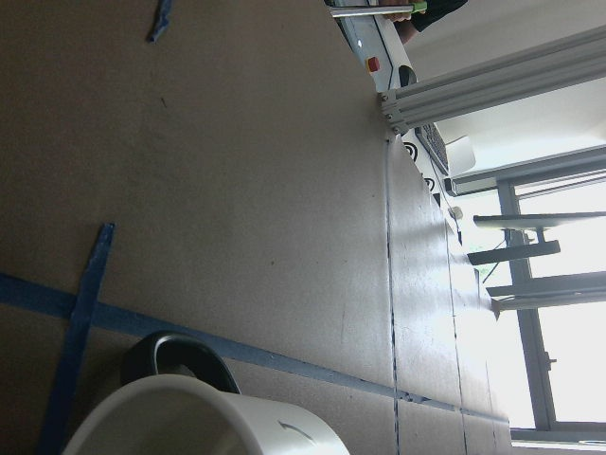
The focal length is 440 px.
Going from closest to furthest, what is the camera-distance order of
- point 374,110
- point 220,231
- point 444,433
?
point 220,231 < point 374,110 < point 444,433

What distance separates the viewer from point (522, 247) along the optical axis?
1306mm

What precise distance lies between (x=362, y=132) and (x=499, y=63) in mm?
197

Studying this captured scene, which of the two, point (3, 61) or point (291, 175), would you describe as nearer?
point (3, 61)

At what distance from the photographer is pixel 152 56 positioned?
0.237 metres

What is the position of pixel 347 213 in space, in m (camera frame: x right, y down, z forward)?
(0.046, -0.016, 0.452)

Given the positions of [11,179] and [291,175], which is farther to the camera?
[291,175]

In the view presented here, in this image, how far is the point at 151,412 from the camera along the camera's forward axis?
0.167m

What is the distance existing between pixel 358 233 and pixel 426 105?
24.5 centimetres

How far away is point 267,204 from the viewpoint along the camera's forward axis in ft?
1.039

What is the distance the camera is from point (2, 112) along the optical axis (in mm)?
162

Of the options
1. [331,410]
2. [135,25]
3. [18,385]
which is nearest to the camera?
[18,385]

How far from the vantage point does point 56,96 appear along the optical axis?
0.183m

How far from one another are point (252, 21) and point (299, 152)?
10.8 centimetres

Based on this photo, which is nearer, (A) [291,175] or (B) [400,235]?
(A) [291,175]

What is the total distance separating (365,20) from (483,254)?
2.570 feet

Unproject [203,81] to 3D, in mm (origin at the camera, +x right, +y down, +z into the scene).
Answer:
(-62, -92, 272)

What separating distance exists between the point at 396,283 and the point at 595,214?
0.827 m

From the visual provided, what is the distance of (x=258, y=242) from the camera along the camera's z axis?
298 mm

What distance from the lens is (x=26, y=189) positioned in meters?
0.165

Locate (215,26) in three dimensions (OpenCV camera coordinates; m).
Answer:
(-0.059, -0.136, 0.294)

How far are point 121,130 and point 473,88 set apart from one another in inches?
19.50

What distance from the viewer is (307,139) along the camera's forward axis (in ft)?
1.288
